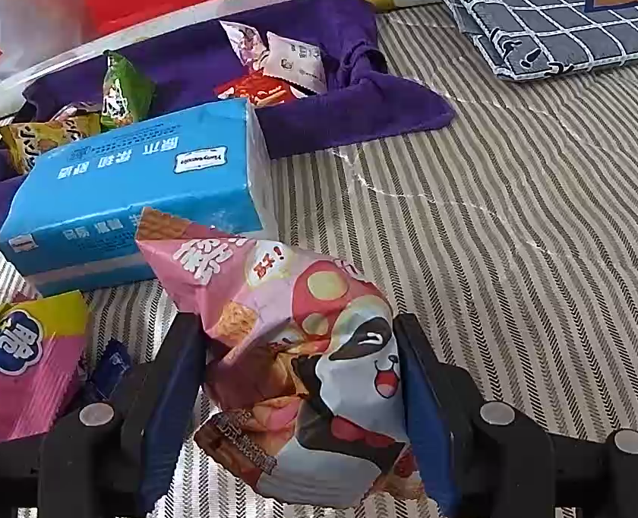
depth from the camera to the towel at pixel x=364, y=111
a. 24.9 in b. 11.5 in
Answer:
b. 11.5 in
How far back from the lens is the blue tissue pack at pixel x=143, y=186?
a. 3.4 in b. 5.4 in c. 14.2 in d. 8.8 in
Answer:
d. 8.8 in
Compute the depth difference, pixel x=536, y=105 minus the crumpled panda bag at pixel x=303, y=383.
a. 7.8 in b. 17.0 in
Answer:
a. 7.8 in
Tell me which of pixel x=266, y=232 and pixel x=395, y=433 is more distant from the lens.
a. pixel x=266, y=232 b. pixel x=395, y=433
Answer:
a. pixel x=266, y=232
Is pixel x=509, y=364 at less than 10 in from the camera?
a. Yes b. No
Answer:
a. Yes
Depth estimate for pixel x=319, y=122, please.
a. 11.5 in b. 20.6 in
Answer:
a. 11.5 in
